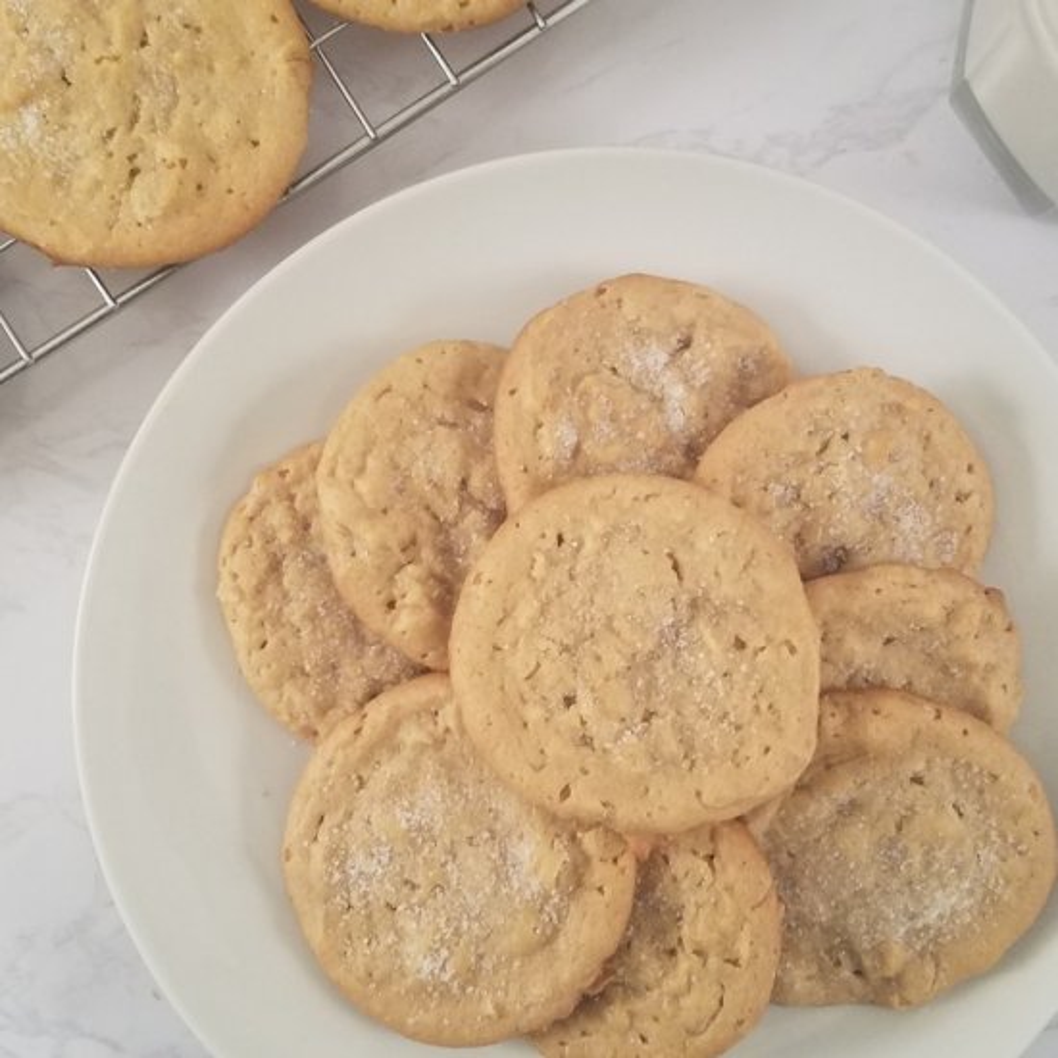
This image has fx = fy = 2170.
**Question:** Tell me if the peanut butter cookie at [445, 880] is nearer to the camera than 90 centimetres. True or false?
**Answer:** true

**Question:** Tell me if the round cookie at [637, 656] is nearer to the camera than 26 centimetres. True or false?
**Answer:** false

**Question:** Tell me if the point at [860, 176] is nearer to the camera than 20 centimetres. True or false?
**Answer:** false

